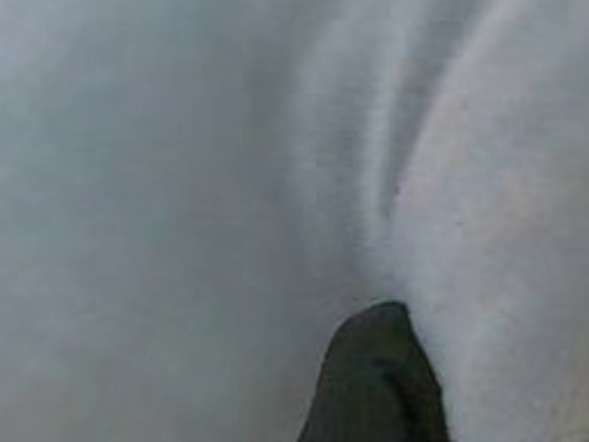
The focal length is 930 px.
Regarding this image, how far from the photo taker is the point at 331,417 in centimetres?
7.1

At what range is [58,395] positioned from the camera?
99 millimetres

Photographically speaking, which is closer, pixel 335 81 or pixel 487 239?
pixel 487 239

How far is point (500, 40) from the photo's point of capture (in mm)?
92

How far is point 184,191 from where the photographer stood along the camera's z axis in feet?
0.362

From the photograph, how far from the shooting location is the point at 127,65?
11.8 centimetres

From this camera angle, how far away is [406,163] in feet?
0.302

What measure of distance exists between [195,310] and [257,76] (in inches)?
1.14

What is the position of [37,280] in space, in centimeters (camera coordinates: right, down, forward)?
(-2.8, 0.7, 10.6)

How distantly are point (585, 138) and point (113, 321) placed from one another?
0.054 meters

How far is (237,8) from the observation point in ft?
0.385

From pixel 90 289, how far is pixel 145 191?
0.53 inches

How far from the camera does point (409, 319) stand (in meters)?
0.078

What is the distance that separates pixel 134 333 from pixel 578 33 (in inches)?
2.22

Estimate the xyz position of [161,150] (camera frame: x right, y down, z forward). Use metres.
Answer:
(-0.015, -0.008, 0.113)

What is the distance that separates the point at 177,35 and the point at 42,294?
0.036 m

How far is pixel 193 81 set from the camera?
0.378 feet

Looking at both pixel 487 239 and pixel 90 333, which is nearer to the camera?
pixel 487 239

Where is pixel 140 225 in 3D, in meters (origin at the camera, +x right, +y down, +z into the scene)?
(-0.017, 0.001, 0.109)

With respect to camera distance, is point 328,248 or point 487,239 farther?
point 328,248
